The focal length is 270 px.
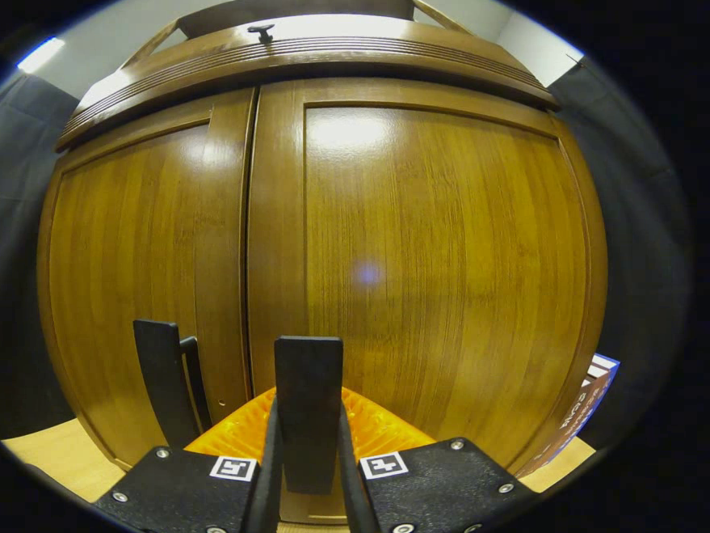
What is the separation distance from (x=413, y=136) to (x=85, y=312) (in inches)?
12.22

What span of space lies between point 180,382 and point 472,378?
172 millimetres

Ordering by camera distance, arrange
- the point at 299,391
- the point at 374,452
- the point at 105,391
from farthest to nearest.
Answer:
the point at 105,391 > the point at 299,391 > the point at 374,452

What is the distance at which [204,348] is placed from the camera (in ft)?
0.436

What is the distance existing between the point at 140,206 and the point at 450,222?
21.2 cm

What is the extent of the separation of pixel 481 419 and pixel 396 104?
0.259 metres

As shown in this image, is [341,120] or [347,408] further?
[341,120]

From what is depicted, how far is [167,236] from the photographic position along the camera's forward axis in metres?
0.138

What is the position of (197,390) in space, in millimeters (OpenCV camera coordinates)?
(-96, 92, 125)

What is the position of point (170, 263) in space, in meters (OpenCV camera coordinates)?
(-0.120, -0.003, 0.137)

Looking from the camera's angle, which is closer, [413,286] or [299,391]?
[299,391]

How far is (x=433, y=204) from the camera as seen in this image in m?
0.141

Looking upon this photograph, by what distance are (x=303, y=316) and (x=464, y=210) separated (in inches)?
4.61

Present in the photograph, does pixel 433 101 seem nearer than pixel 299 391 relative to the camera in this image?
No

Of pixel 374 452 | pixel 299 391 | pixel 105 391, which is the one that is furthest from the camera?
pixel 105 391

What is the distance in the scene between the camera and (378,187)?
0.142 meters

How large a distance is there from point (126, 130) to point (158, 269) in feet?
0.543

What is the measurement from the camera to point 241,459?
0.059 m

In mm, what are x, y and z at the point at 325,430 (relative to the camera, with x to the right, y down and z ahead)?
(-9, 87, 97)

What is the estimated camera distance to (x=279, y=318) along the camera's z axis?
0.450 ft

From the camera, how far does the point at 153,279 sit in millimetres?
136

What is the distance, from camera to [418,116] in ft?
0.478

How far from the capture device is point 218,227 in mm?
137
